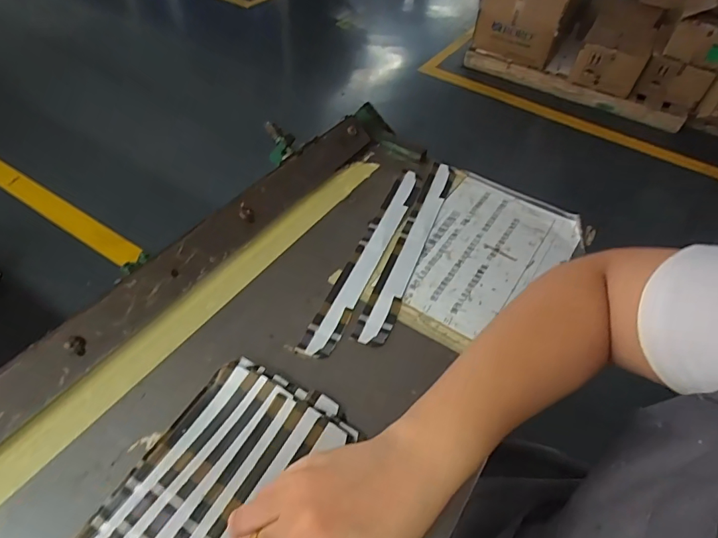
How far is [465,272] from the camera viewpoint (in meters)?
0.437

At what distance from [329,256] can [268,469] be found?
20.2 cm

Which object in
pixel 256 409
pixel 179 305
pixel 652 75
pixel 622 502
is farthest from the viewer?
pixel 652 75

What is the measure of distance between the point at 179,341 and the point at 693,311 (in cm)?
35.4

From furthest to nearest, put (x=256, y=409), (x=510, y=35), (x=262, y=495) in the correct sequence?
(x=510, y=35) > (x=256, y=409) > (x=262, y=495)

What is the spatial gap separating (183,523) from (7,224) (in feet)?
4.640

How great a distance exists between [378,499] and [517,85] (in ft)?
7.711

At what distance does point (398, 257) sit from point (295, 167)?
0.507 ft

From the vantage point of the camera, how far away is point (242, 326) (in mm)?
381

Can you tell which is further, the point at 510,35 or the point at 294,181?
the point at 510,35

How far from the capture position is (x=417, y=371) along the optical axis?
36.9cm

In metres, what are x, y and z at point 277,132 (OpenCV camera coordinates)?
(-0.089, -0.150, 0.500)

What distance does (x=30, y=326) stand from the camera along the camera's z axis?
1.319m

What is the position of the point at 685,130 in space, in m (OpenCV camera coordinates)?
(1.394, -0.591, 1.952)

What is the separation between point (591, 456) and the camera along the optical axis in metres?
0.508

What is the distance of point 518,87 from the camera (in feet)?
7.246

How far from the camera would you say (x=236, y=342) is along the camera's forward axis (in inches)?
14.64

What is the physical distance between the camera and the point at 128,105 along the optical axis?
1937mm

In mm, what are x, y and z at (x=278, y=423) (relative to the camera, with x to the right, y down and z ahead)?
(-58, 111, 328)

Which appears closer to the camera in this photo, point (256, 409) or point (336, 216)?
point (256, 409)

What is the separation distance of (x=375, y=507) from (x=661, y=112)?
7.675 feet

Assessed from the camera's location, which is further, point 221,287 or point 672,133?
point 672,133

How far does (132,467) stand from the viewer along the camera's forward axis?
0.307 meters
